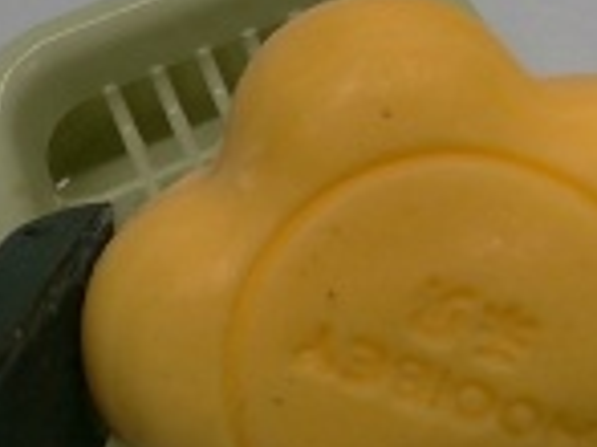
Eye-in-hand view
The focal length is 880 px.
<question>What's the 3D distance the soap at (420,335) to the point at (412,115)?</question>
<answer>Around 1.7 cm.</answer>
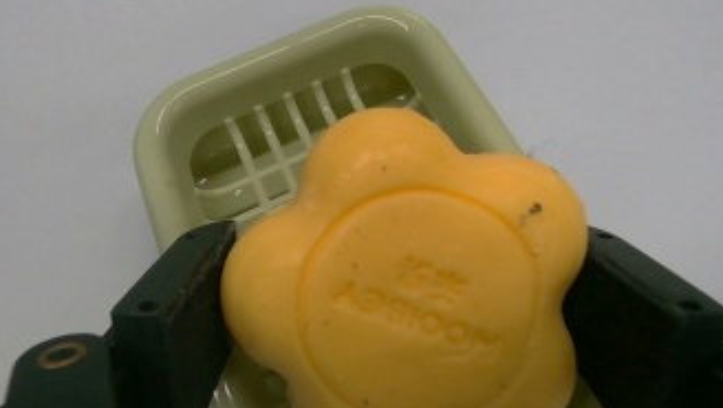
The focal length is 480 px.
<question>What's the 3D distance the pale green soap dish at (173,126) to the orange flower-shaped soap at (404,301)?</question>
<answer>Around 8.3 cm.</answer>
